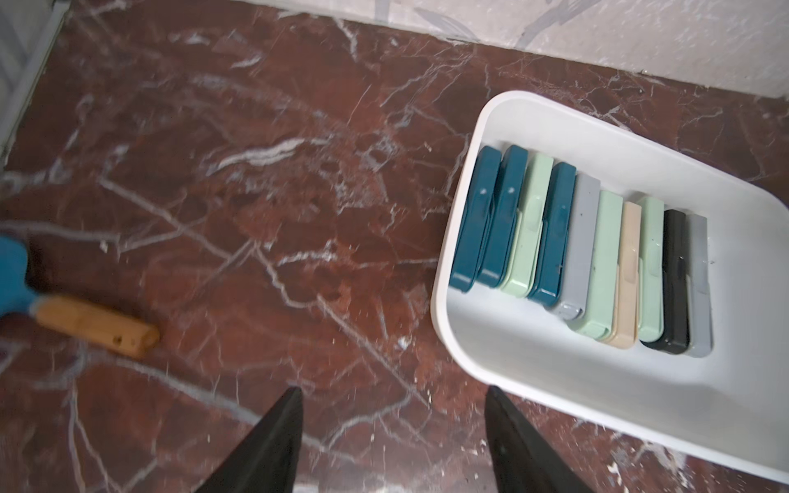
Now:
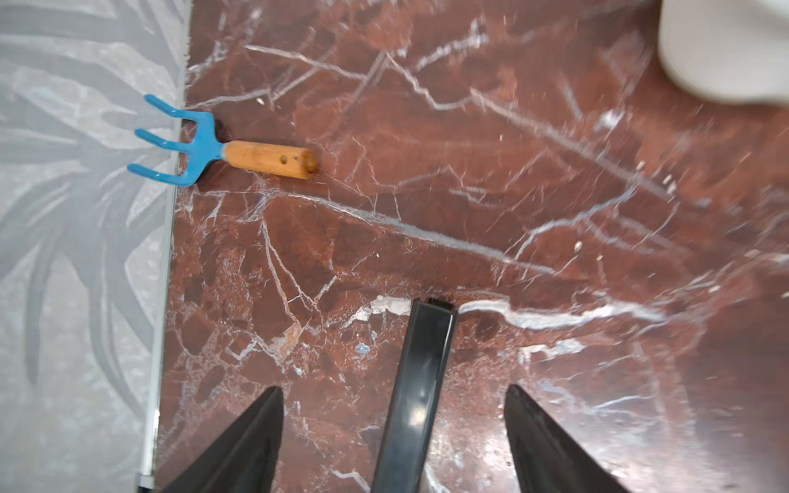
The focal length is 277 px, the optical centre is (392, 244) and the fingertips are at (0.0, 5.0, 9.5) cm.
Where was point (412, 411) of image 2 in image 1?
out of view
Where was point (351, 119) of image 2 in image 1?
[208, 294]
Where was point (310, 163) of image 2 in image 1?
[150, 342]
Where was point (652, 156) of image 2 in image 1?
[422, 374]
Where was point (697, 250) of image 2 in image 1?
[437, 445]
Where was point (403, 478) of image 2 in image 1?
out of view
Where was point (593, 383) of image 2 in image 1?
out of view
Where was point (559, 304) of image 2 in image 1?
[353, 488]
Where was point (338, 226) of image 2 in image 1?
[171, 406]
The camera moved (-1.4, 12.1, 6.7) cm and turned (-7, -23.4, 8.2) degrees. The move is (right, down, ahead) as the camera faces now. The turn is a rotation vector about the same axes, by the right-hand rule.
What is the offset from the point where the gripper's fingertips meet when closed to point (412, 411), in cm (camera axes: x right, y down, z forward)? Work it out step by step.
Same point in image 1: out of view, so can't triangulate
Estimated depth ≈ 15.4 cm
Right of the camera ≈ 1.1 cm
Down from the camera ≈ 8.7 cm
Offset = (right, down, depth) - fingertips = (1.1, 8.7, 15.4) - (0.0, 5.0, 9.5) = (1.1, 3.7, 5.9) cm
Between the fingers? no
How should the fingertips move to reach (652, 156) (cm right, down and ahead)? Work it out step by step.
Same point in image 1: (422, 374)
Lens distortion: small, but non-square pixels can throw off triangulation
Estimated depth ≈ 16.7 cm
Right of the camera ≈ 15.8 cm
Down from the camera ≈ -5.0 cm
Offset = (right, down, depth) - fingertips = (15.8, -5.0, 16.7) - (0.0, 5.0, 9.5) = (15.8, -10.0, 7.2) cm
Between the fingers? no
